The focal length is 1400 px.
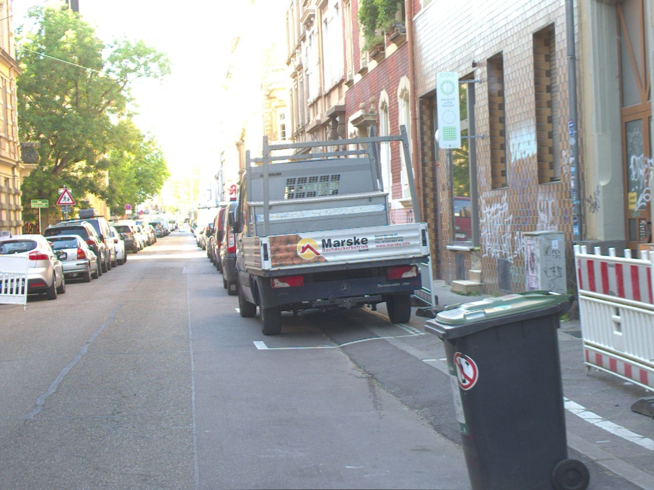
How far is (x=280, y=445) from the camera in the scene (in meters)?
9.33

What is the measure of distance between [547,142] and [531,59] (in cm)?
143

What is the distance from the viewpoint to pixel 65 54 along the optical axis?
237 feet

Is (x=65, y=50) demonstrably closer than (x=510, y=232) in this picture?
No

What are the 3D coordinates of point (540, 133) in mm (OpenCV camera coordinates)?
(2904, -1511, 19030)

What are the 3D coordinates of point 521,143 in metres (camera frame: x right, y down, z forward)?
(2.80, -1.45, 20.13)

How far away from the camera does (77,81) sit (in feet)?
245

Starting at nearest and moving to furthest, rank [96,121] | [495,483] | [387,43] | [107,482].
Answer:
[495,483]
[107,482]
[387,43]
[96,121]

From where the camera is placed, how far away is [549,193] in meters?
18.7

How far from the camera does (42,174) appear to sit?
236 ft

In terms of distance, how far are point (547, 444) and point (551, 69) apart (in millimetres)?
12086

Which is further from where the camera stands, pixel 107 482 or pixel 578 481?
pixel 107 482

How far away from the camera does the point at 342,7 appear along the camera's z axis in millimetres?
44238

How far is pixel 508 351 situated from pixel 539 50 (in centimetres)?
1237

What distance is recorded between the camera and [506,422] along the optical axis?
7187mm

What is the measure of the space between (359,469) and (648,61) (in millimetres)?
8286

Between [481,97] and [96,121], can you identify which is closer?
[481,97]

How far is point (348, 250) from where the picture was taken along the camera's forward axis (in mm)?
17109

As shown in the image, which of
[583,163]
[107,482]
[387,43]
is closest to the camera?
[107,482]

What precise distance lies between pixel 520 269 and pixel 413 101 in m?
10.6

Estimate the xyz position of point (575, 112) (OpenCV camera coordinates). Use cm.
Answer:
(306, -162, 1719)

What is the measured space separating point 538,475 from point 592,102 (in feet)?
32.6

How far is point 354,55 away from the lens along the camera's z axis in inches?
1626
